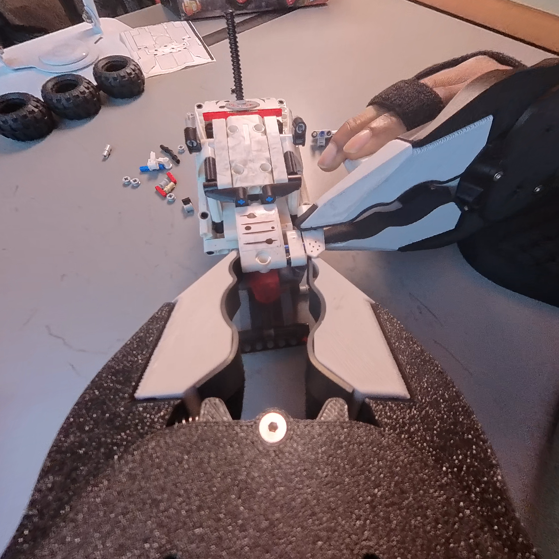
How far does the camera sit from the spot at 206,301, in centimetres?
9.5 cm
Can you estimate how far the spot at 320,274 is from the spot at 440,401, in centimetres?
6.6 cm
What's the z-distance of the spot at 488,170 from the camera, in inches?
5.1 in
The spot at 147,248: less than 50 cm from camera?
Yes
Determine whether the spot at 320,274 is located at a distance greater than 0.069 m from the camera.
Yes
